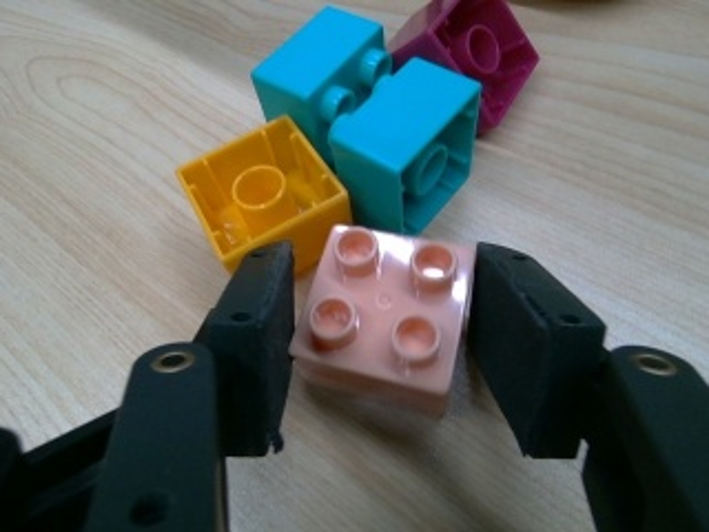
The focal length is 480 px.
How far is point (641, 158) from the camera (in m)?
0.13
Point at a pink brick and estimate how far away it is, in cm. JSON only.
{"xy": [379, 326], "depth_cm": 8.2}
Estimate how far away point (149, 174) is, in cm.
15.0
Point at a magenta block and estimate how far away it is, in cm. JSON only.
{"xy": [464, 34], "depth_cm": 12.8}
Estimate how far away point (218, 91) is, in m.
0.17
